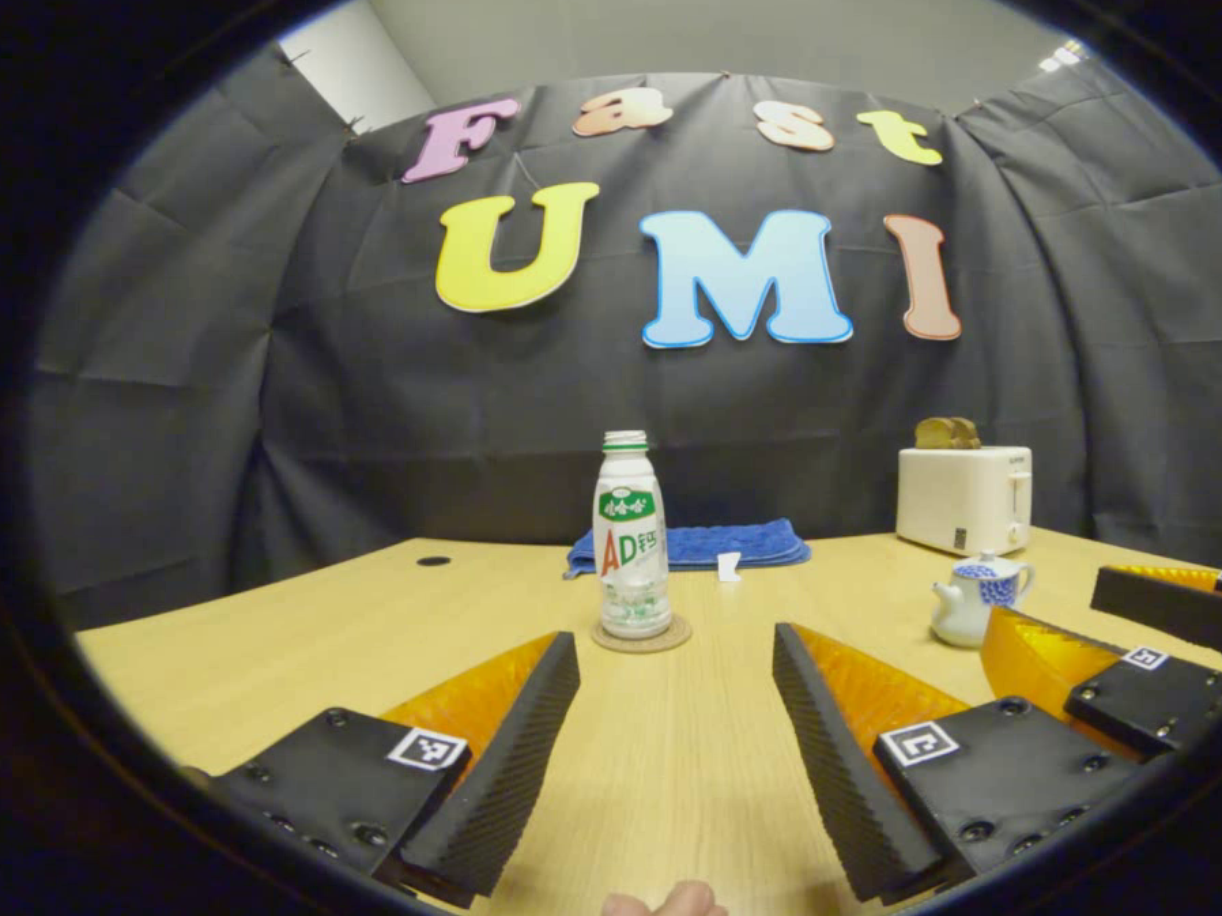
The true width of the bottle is 6.1 cm.
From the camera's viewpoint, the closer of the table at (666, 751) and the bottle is the table.
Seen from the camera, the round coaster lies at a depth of 36.2 cm.
